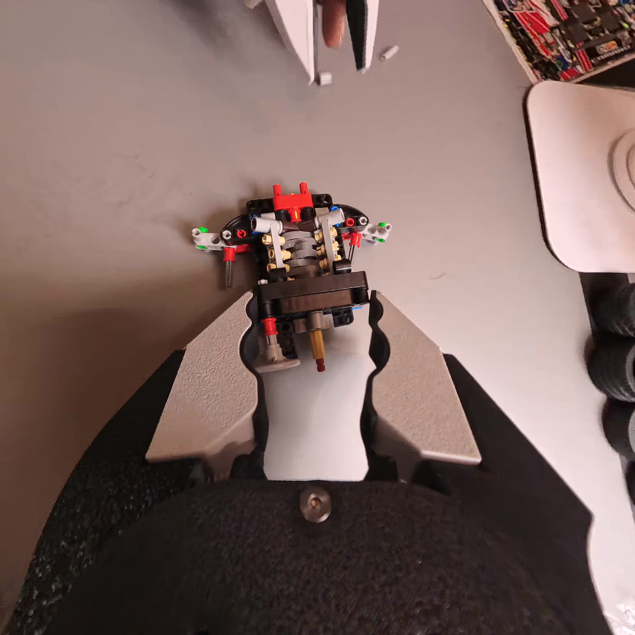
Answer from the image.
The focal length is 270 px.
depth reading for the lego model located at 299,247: 0.15 meters
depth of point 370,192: 0.19 meters
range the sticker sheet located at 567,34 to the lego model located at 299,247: 0.34 meters
